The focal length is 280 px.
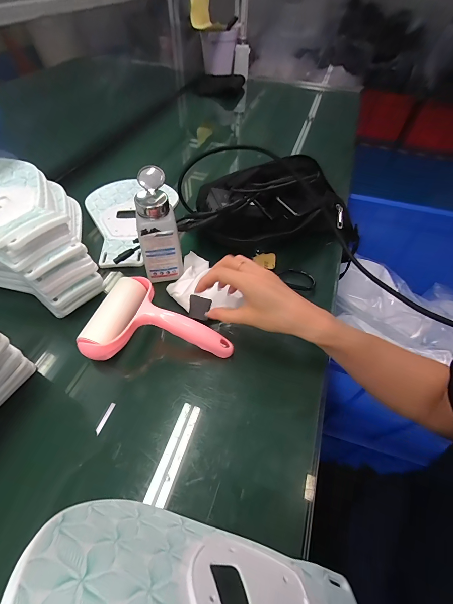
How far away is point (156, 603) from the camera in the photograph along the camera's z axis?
0.151 m

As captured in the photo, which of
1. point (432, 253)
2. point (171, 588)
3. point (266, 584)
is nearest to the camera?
point (171, 588)

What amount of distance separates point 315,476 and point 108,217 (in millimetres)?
510

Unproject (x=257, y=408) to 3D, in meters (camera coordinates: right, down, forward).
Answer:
(0.035, 0.122, 0.321)

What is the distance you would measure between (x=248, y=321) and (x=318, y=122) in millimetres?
1567

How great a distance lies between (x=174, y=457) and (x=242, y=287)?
7.51 inches

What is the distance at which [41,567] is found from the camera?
0.140 meters

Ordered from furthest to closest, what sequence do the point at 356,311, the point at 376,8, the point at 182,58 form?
1. the point at 376,8
2. the point at 182,58
3. the point at 356,311

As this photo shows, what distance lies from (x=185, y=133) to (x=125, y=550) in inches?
59.08

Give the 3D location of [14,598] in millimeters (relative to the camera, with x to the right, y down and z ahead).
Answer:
(-93, 130, 123)

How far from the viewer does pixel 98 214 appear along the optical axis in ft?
1.717

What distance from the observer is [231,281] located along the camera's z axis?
317mm

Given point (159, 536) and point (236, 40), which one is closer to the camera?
point (159, 536)

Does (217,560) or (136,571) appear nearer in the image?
(136,571)

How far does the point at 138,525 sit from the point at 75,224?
412mm

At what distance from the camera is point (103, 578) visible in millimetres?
151

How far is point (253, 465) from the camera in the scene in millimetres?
286

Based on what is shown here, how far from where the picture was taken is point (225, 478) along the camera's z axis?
0.279 meters

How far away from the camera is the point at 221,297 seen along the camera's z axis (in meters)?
0.390

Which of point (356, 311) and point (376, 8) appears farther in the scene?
point (376, 8)

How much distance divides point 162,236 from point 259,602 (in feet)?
1.150

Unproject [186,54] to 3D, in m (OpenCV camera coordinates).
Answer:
(-0.149, -0.921, 1.045)

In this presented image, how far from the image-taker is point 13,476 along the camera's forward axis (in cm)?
33.3
